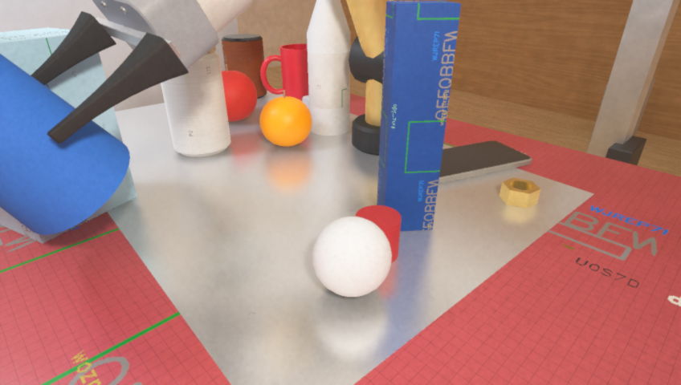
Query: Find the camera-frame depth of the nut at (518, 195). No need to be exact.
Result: 41 cm
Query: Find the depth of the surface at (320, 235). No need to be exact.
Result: 28 cm
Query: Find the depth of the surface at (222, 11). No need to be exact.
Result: 31 cm
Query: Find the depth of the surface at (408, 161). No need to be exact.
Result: 34 cm
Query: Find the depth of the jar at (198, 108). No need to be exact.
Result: 49 cm
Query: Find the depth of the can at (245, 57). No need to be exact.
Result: 73 cm
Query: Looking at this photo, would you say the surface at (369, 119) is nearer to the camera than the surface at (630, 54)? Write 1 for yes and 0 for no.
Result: 1
